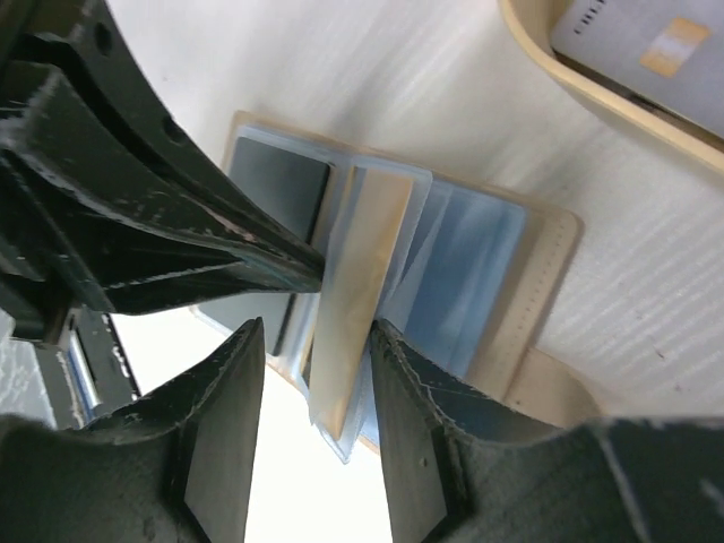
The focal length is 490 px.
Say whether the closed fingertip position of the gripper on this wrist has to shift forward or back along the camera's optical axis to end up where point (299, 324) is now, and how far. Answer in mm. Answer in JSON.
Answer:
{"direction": "forward", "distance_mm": 53}

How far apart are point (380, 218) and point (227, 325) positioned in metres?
0.111

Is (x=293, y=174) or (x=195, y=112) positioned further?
(x=195, y=112)

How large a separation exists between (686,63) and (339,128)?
0.116 m

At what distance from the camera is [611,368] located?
140 millimetres

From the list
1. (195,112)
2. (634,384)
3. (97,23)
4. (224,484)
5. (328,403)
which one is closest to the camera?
(224,484)

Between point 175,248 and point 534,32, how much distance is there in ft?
0.403

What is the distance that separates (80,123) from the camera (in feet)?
0.354

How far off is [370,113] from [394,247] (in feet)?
0.212

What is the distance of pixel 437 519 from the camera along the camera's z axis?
64 mm

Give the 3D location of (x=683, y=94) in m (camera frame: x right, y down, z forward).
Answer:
(0.071, -0.039, 0.113)

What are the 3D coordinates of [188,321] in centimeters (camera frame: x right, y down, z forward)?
(-9.4, 2.7, 25.8)

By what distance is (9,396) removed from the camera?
419mm

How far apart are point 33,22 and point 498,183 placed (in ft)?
0.434

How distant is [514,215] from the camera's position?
0.493ft

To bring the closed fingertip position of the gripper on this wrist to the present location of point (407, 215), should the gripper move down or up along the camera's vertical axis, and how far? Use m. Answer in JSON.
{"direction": "up", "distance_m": 0.034}

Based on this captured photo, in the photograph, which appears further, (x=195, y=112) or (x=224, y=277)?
(x=195, y=112)

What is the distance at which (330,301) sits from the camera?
0.169 metres

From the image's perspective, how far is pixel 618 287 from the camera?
0.139 meters

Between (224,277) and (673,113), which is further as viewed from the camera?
(224,277)

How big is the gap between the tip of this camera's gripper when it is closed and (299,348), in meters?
0.055

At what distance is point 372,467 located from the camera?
7.37 inches

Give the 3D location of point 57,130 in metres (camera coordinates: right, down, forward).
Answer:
(-0.066, -0.031, 0.101)

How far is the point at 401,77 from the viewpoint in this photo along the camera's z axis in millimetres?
179

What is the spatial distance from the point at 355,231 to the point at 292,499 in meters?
0.129

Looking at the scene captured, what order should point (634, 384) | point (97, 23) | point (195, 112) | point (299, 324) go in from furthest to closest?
1. point (195, 112)
2. point (299, 324)
3. point (634, 384)
4. point (97, 23)

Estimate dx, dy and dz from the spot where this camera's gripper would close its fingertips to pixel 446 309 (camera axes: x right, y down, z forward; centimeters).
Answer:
(4.2, -0.5, 1.5)
